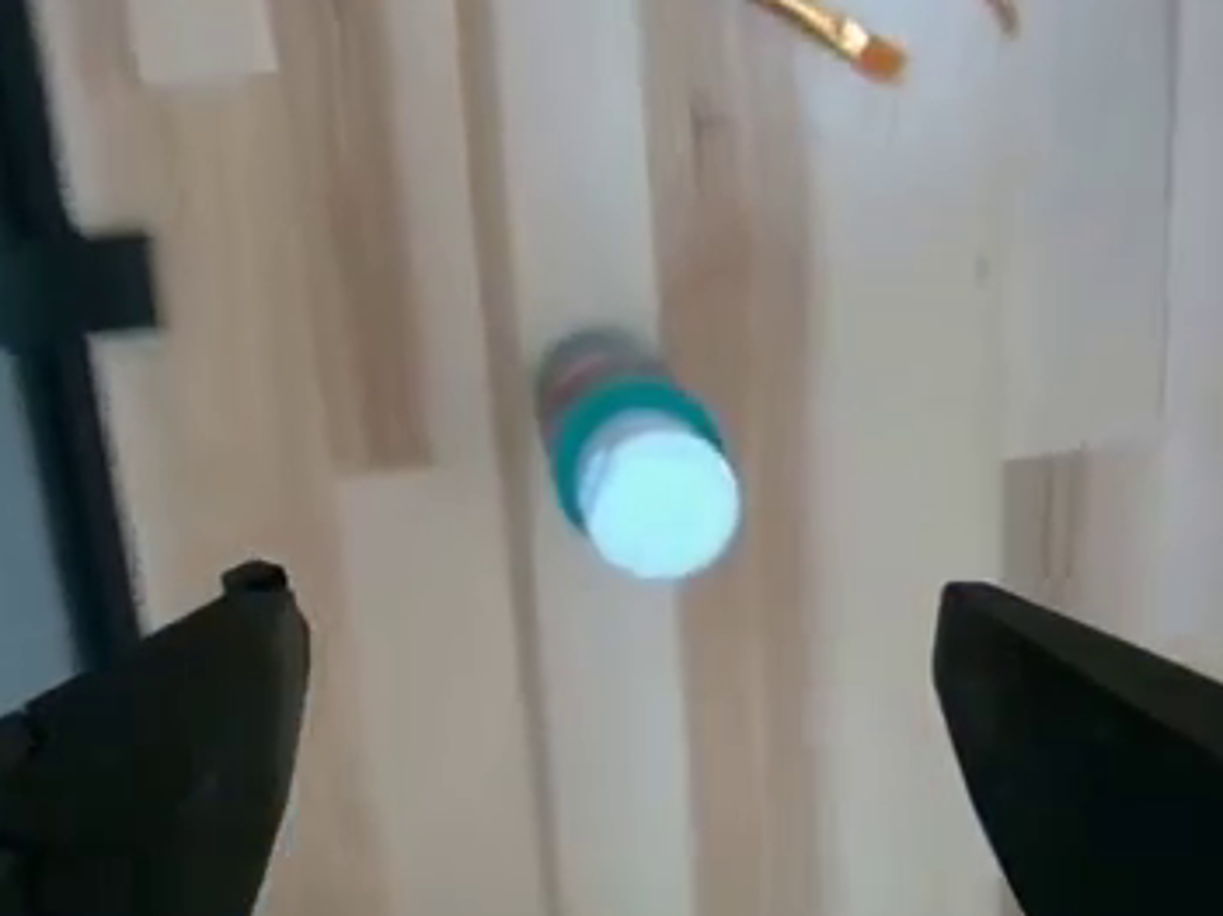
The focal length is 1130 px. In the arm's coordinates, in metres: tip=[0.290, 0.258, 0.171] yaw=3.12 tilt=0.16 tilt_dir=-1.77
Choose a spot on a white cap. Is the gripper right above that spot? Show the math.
White cap: pixel (649, 482)
Spot straight below the gripper: (553, 387)
Gap right in the picture ≈ 0.013 m
Gap up in the picture ≈ -0.008 m
Picture right, in the arm's axes = (cos(yaw), sin(yaw)) = (cos(3.12), sin(3.12)) = (-1.000, 0.022)
Picture up, in the arm's axes = (-sin(yaw), cos(yaw)) = (-0.022, -1.000)
Move = gap right × picture right + gap up × picture up = 0.013 × (-1.000, 0.022) + (-0.008) × (-0.022, -1.000) = (-0.013, 0.008) m
Target = tip + move = (0.290, 0.258) + (-0.013, 0.008) = (0.277, 0.266) m
Distance to move = √((-0.013)² + 0.008²) = 0.015 m
Lined up (within 0.02 m)? 0.015 < 0.02, so yes
